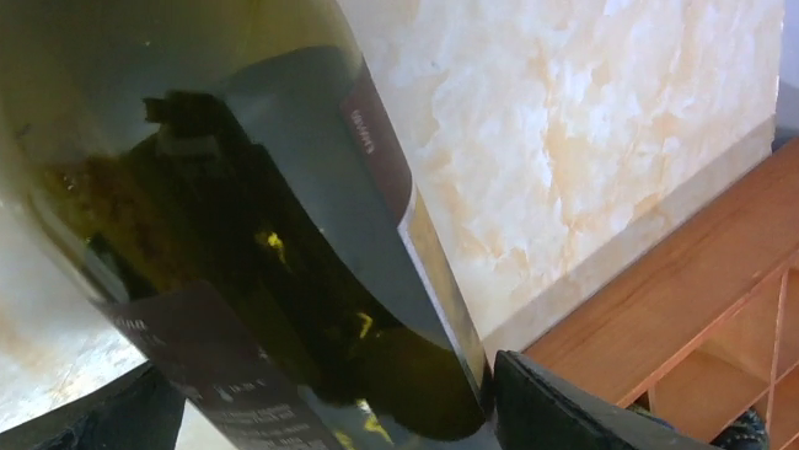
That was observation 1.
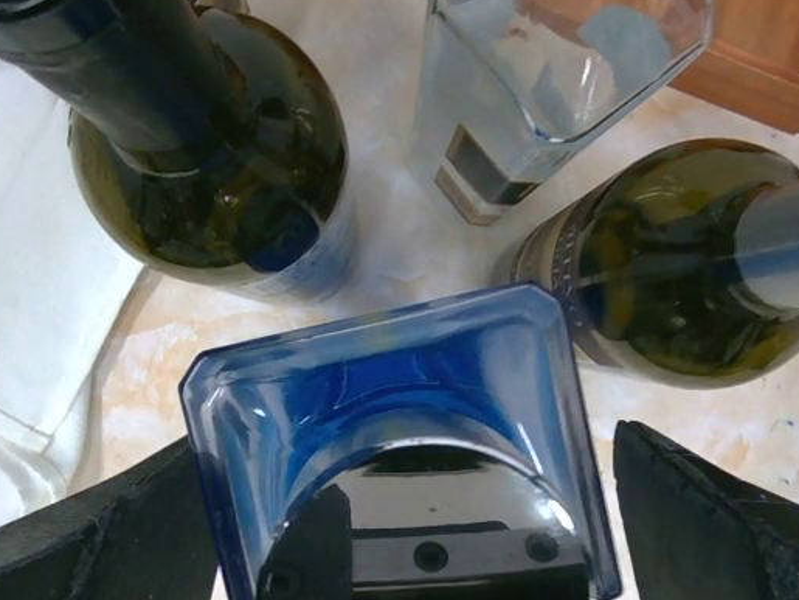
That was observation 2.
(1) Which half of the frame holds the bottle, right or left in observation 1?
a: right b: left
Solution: b
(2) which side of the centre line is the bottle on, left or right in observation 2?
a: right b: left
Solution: b
